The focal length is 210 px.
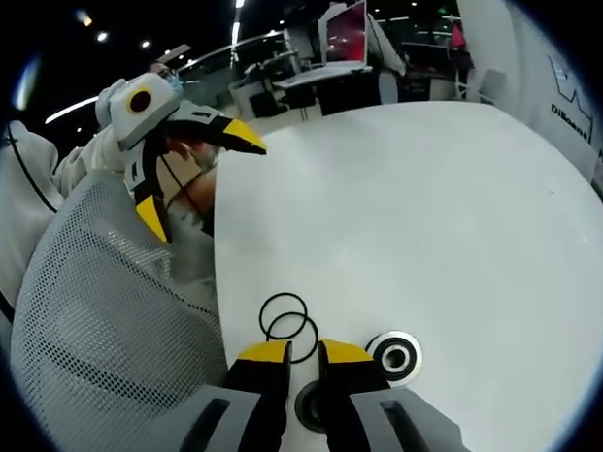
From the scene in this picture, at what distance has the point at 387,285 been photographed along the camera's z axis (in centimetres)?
16.0

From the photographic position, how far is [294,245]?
0.699 ft

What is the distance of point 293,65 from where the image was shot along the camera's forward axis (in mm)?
3136

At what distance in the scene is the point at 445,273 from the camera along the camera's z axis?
0.497 ft

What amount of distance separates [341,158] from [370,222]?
0.144 metres

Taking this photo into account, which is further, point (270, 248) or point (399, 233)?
point (270, 248)

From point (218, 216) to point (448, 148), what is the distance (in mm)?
404

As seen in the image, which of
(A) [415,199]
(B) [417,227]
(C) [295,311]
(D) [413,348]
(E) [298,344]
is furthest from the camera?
(A) [415,199]

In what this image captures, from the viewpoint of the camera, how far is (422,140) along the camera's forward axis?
0.314 m

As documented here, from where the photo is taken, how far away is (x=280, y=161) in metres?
0.348

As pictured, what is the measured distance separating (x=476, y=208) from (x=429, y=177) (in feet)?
0.259

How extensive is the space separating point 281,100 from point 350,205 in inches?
150.35

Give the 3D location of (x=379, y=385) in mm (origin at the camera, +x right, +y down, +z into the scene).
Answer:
(30, 61, 57)

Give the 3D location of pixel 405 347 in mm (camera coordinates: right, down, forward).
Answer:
(69, 80, 106)

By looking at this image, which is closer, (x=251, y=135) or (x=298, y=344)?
(x=298, y=344)

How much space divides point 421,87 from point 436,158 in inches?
73.23

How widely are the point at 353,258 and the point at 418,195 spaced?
0.405 ft

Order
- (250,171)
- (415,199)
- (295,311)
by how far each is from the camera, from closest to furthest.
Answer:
(295,311)
(415,199)
(250,171)

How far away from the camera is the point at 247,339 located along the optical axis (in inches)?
6.07

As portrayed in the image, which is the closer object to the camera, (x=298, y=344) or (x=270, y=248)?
(x=298, y=344)

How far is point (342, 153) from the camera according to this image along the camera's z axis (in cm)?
32.1

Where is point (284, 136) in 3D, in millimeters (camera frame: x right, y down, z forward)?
(-37, -202, 428)

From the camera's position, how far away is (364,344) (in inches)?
5.19
